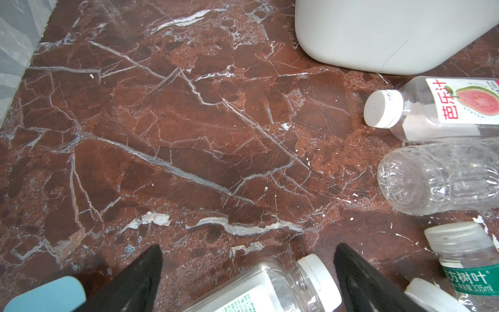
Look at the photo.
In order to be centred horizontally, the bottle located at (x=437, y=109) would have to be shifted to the left.
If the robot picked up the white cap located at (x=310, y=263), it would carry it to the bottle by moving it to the right in the frame.
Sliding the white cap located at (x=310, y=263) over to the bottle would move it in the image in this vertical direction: up.
